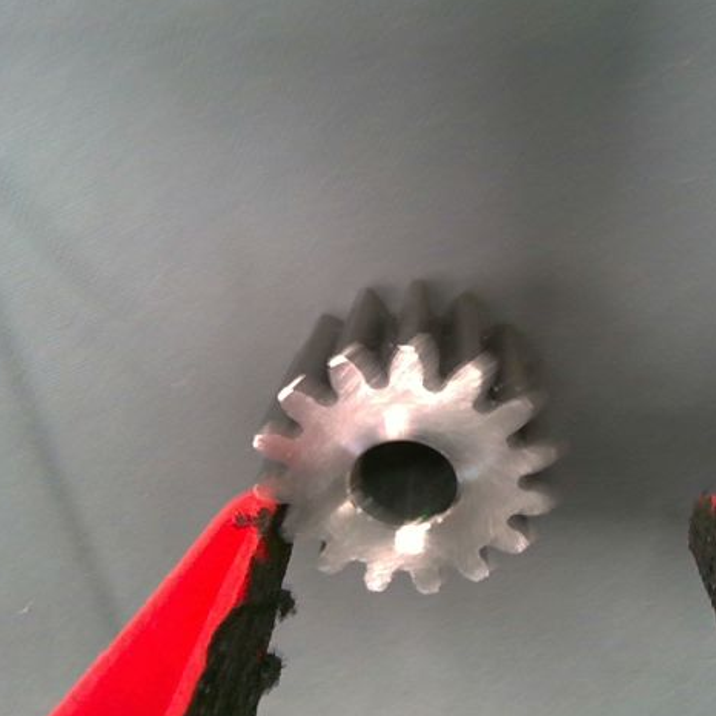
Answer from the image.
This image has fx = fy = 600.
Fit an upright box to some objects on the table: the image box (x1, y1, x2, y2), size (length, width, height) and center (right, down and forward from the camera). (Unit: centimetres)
1. silver metal gear: [254, 283, 556, 593]; [4.2, 4.0, 2.7]; [0.9, 1.2, 9.8] cm

